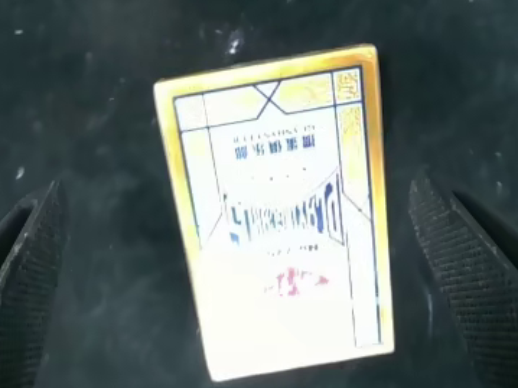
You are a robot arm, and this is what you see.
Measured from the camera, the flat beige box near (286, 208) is 13.8cm away.
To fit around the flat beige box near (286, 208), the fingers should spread 6.2cm.
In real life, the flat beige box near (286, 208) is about 9.7cm long.
